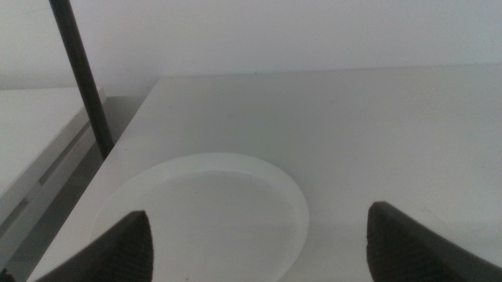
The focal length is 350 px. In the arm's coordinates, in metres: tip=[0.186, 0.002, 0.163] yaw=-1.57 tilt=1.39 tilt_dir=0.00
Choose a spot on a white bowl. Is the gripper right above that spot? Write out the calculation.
White bowl: pixel (205, 212)
Where the gripper would land: below the picture
Gap right in the picture ≈ -0.050 m
Gap up in the picture ≈ 0.169 m
Picture right, in the arm's axes = (cos(yaw), sin(yaw)) = (cos(-1.57), sin(-1.57)) = (0.001, -1.000)
Picture up, in the arm's axes = (-sin(yaw), cos(yaw)) = (1.000, 0.001)
Move = gap right × picture right + gap up × picture up = -0.050 × (0.001, -1.000) + 0.169 × (1.000, 0.001) = (0.169, 0.050) m
Target = tip + move = (0.186, 0.002) + (0.169, 0.050) = (0.355, 0.052) m
Distance to move = √(0.169² + 0.050²) = 0.176 m
Lined up (within 0.02 m)? 0.176 ≥ 0.02, so no
